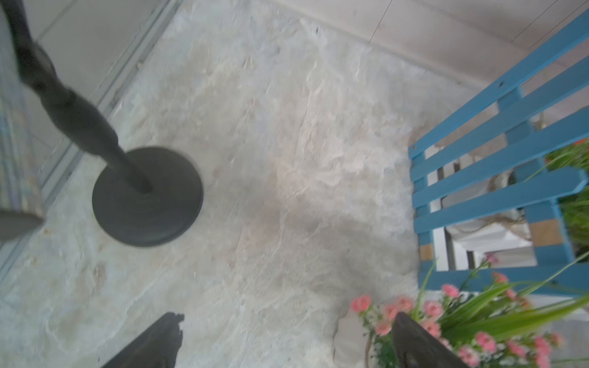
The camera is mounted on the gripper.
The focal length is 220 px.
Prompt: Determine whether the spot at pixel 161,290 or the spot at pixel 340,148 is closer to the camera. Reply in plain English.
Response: The spot at pixel 161,290 and the spot at pixel 340,148 differ in depth, and the closer of them is the spot at pixel 161,290.

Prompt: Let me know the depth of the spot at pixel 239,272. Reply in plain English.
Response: Seen from the camera, the spot at pixel 239,272 lies at a depth of 10.0 inches.

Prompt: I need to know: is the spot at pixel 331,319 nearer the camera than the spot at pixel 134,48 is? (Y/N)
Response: Y

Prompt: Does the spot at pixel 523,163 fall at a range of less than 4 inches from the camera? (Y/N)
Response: N

